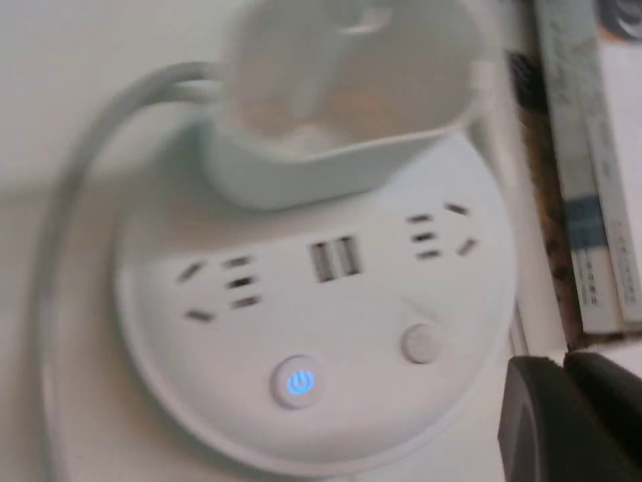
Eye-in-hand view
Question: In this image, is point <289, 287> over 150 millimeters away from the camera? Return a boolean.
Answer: true

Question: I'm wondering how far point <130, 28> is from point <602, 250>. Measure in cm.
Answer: 18.9

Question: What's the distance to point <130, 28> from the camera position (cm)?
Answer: 22.4

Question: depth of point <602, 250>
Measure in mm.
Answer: 217

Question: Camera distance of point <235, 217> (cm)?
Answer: 19.1

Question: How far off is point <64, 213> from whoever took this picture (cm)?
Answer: 21.0

